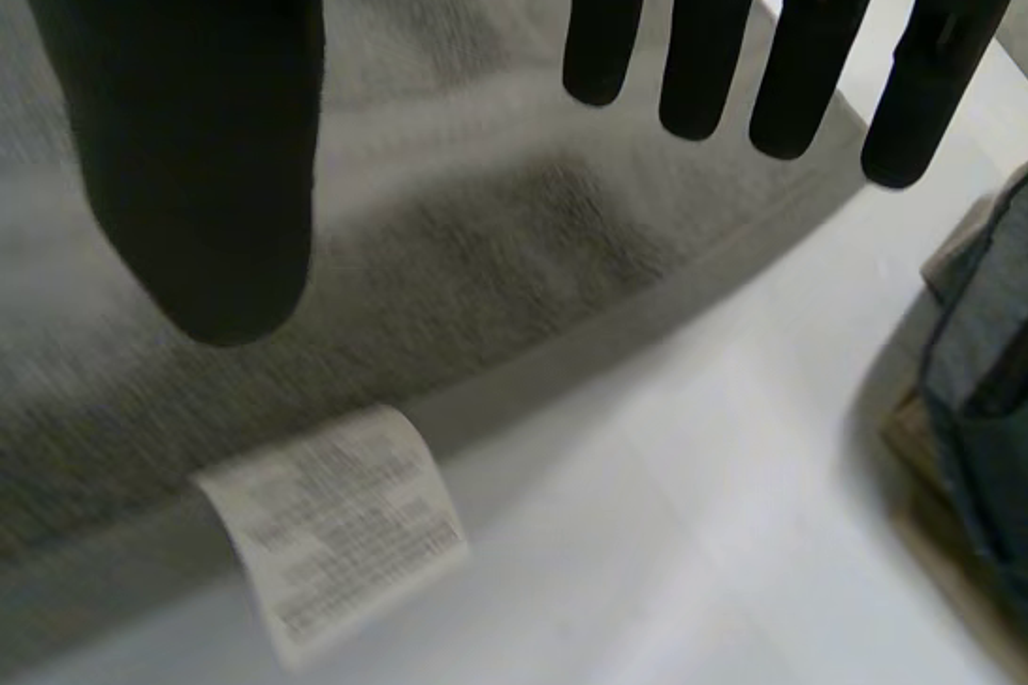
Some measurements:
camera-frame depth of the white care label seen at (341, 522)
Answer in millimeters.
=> 176 mm
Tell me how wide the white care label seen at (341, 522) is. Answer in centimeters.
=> 5.0 cm
